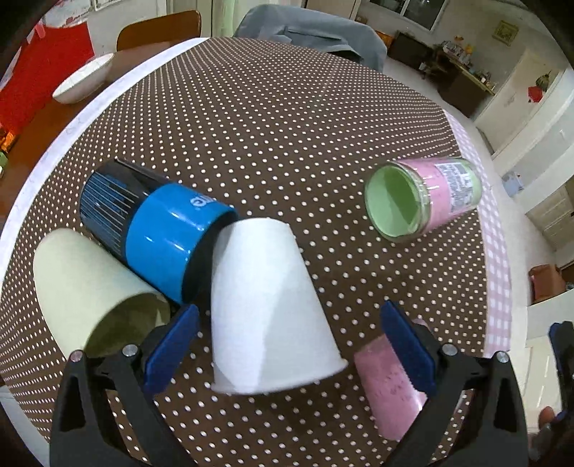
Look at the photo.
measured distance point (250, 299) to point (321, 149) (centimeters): 19.0
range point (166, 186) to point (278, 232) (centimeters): 7.8
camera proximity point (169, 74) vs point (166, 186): point (166, 186)
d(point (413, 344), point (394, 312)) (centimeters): 2.2
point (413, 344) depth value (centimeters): 7.3
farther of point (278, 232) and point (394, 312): point (278, 232)
